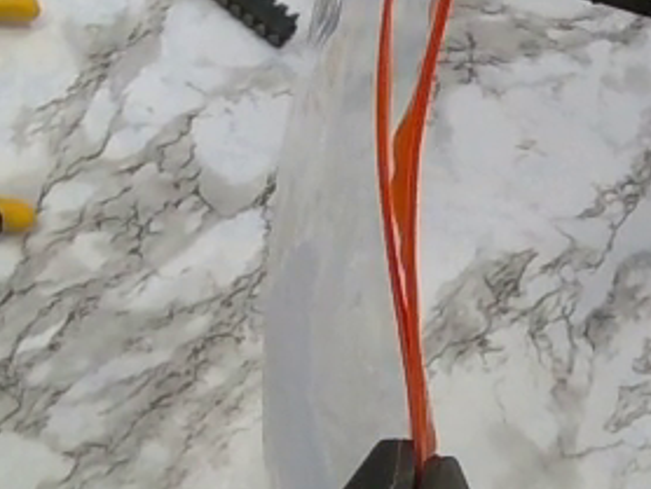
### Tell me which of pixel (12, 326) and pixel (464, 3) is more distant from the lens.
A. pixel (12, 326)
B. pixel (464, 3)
B.

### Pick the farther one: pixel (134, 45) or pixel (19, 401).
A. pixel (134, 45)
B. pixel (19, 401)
A.

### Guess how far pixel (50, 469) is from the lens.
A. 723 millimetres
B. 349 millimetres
B.

